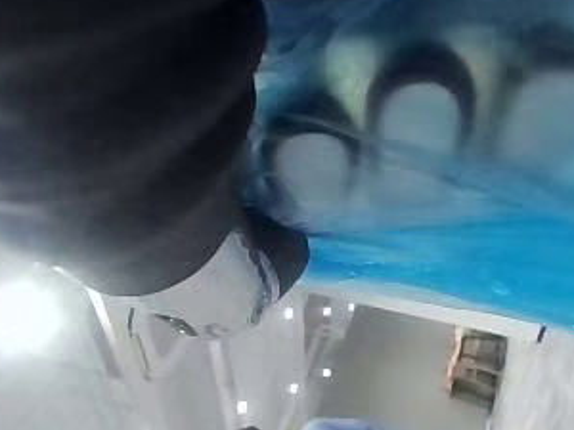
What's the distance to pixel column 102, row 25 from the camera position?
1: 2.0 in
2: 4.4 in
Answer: 1
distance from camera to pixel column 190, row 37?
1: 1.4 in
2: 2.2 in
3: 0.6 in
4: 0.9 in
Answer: 2
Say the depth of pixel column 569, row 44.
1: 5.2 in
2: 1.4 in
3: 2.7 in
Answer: 3
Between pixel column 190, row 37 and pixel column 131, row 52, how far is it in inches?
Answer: 0.2 in
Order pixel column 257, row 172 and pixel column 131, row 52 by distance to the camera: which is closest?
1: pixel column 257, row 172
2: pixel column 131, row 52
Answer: 2
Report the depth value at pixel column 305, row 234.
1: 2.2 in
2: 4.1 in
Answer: 2
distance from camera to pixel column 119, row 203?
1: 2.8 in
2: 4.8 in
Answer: 1
